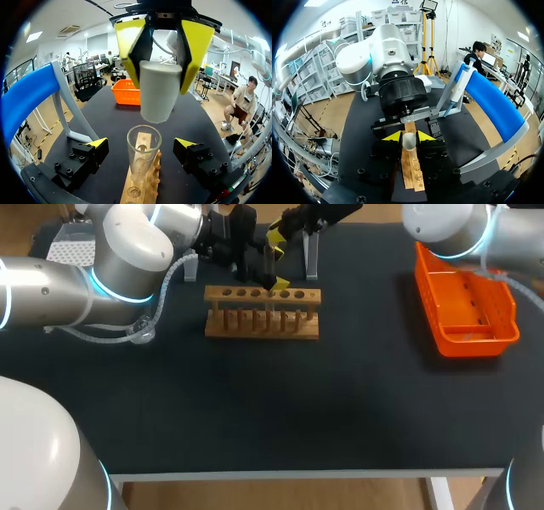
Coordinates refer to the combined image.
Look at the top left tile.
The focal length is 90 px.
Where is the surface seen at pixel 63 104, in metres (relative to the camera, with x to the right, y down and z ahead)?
(-2.160, -0.057, 1.845)

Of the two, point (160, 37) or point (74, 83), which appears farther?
point (160, 37)

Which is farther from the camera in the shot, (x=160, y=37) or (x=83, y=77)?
(x=160, y=37)

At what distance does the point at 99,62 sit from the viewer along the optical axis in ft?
13.686

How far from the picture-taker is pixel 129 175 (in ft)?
0.569

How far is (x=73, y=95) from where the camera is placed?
2.280m

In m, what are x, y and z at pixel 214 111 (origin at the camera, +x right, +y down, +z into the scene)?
(1.881, 0.131, 1.699)

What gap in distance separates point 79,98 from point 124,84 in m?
1.030

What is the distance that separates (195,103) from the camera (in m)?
0.488

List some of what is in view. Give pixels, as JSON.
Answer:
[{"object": "grey stopper", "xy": [158, 90]}, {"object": "test tube", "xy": [144, 155]}]

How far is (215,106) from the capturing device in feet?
6.225

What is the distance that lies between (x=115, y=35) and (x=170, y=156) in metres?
5.754

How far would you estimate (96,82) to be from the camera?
151.3 cm

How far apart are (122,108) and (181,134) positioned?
0.926 ft

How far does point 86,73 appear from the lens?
56.37 inches

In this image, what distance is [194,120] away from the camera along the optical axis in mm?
358

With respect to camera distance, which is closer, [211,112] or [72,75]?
[211,112]

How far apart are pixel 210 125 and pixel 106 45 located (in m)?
5.884
